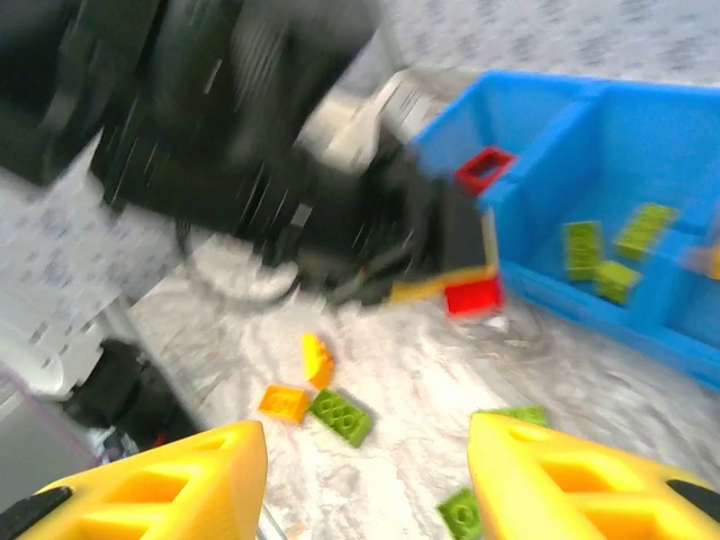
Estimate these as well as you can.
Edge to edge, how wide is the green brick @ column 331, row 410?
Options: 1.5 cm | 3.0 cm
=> 3.0 cm
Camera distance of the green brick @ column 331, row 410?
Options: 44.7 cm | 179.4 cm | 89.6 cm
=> 44.7 cm
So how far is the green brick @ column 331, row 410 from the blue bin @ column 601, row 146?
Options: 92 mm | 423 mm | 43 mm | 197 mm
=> 423 mm
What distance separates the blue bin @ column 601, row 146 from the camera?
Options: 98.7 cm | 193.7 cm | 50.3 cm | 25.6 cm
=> 50.3 cm
